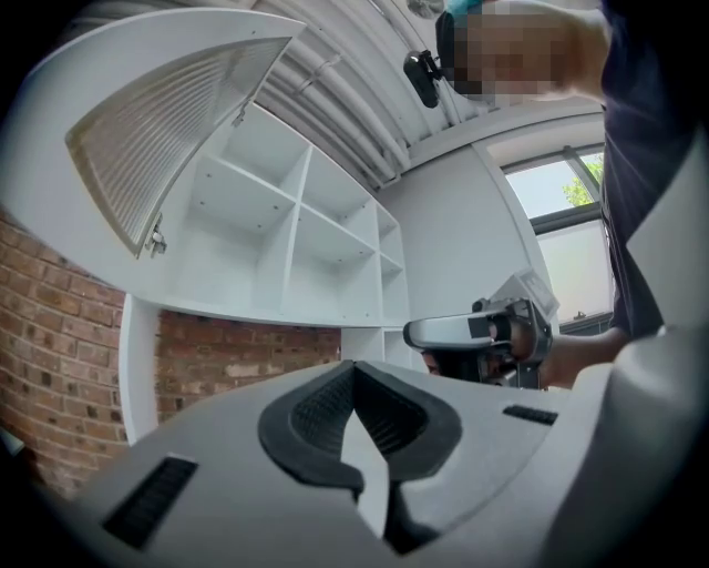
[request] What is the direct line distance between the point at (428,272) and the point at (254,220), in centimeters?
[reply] 109.1 cm
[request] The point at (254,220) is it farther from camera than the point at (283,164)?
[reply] no
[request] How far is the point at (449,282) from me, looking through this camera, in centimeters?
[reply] 103.0 cm
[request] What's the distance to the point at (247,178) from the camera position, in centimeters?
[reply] 32.4 cm
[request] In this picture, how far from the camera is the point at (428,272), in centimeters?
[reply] 114.1 cm
